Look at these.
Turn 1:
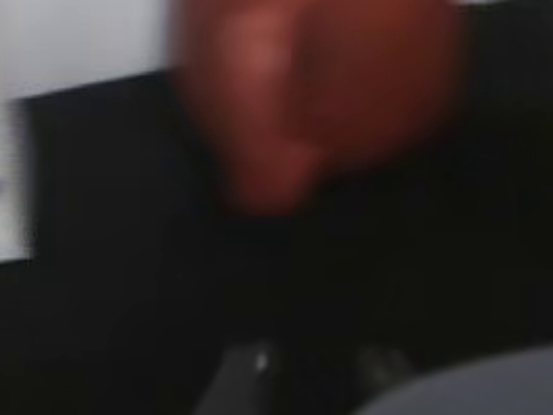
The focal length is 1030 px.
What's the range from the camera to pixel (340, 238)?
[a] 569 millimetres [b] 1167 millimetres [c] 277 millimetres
c
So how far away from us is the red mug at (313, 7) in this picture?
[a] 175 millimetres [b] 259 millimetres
b
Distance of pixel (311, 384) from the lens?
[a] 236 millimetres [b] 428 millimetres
a
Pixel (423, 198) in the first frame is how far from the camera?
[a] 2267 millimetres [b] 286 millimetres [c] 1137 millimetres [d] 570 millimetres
b
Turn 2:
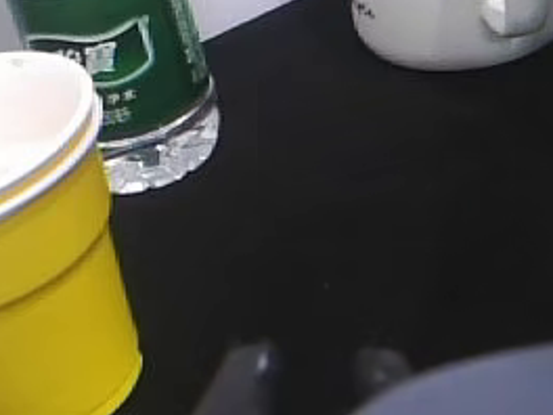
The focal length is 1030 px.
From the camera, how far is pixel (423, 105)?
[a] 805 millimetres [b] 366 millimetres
b
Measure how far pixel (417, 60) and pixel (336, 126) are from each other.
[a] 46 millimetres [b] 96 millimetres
a
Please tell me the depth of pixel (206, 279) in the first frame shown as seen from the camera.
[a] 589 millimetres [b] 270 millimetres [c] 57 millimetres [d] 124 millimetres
b
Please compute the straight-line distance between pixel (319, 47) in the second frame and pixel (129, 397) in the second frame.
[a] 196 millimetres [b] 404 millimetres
a
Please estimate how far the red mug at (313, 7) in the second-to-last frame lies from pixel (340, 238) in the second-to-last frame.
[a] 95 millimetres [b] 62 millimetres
b
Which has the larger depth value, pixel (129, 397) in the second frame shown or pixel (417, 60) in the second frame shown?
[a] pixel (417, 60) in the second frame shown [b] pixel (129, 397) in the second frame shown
a
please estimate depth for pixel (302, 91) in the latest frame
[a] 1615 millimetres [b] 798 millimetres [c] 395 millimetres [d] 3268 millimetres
c
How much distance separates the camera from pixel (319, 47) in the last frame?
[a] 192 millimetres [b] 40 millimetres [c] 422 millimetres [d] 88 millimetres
c
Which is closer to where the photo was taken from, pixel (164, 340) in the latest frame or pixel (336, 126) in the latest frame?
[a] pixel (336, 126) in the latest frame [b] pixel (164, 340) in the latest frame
b
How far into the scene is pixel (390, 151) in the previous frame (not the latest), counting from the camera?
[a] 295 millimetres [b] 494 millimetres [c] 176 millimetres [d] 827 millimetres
a
